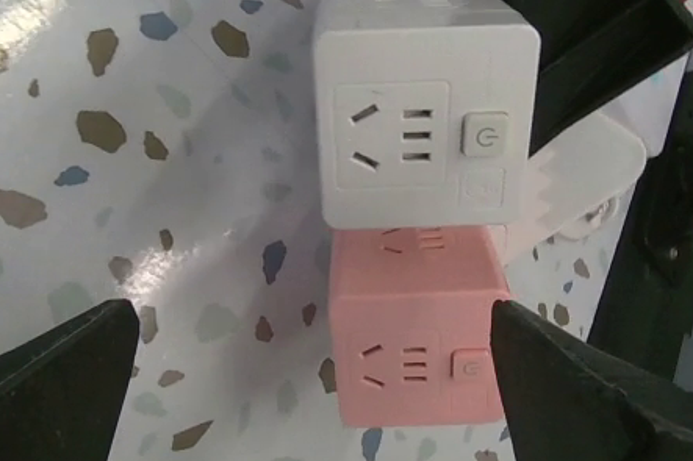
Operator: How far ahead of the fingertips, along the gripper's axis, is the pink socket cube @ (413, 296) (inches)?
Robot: 1.2 inches.
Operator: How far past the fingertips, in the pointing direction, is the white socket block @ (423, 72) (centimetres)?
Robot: 5.1 centimetres.
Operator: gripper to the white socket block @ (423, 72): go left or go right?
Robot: Right.
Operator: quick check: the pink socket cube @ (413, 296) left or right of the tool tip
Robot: Right.
